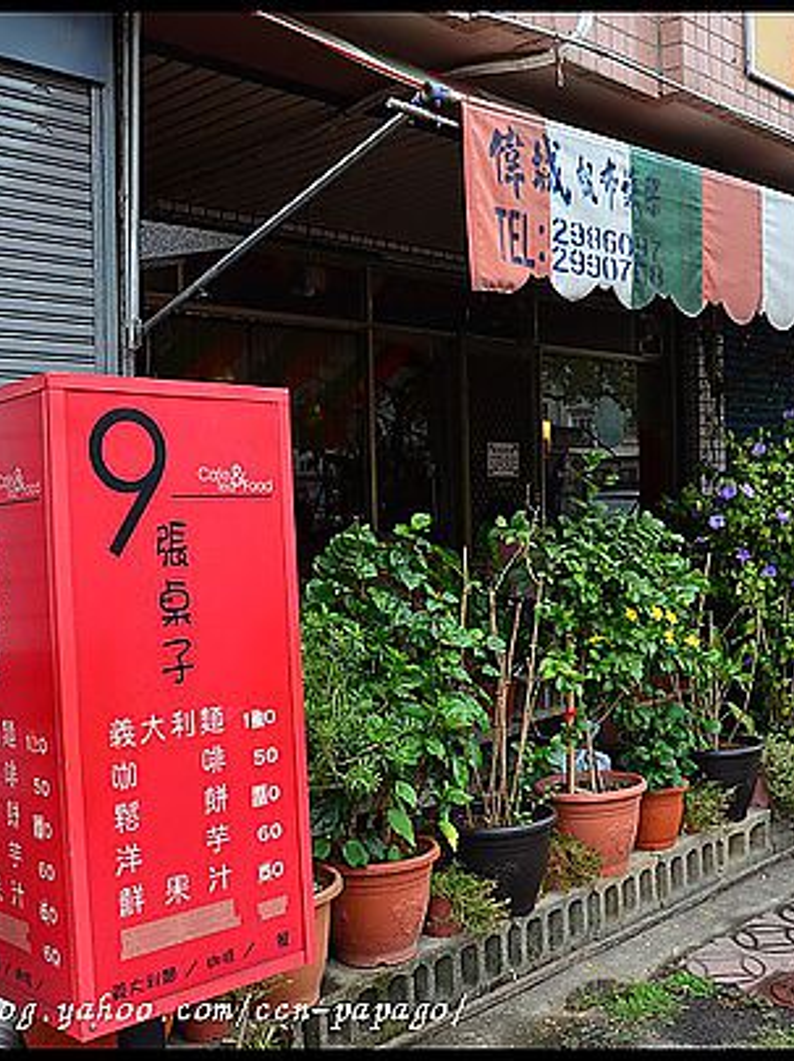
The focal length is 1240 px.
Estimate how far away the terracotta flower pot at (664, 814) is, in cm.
524.6
